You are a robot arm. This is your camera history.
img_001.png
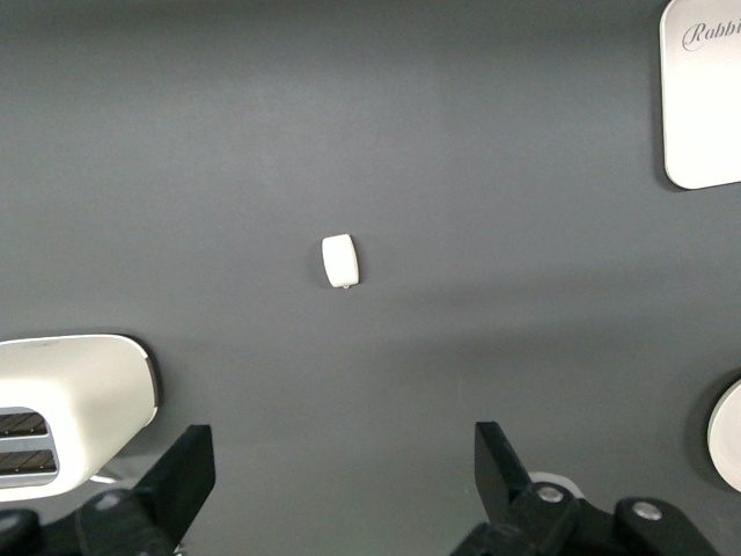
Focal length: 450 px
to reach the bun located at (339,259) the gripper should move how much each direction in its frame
3.2 centimeters to the left, 5.6 centimeters up, 38.7 centimeters forward
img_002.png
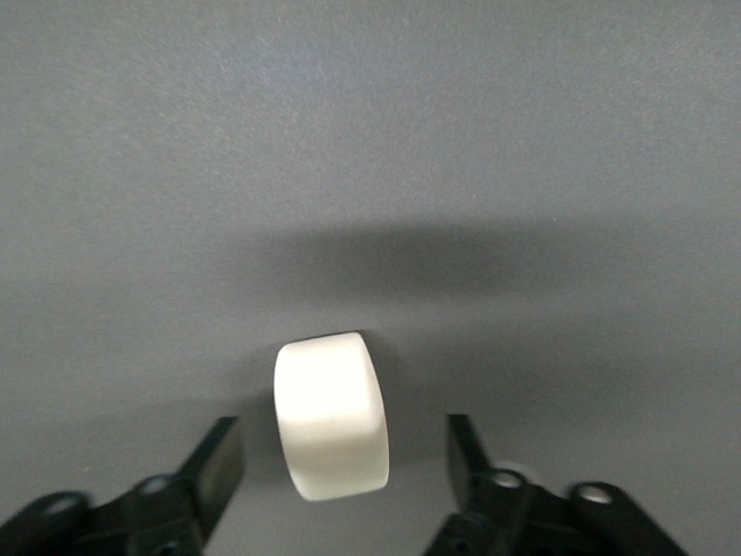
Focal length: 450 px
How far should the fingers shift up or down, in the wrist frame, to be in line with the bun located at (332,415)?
2.1 centimeters up
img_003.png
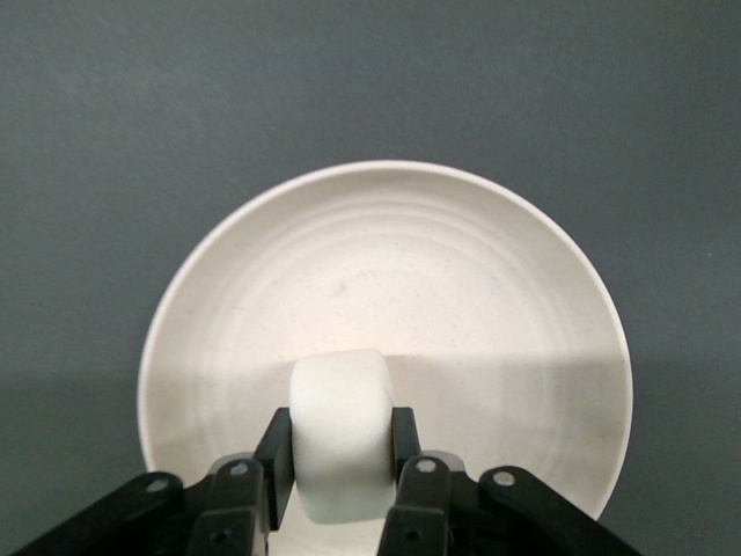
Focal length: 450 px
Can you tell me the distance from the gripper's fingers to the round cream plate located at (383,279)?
about 7.3 centimeters
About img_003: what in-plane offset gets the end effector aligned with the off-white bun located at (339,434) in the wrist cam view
0.0 centimeters to the left, 1.6 centimeters up
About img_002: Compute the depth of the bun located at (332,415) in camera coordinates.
about 14.5 centimeters
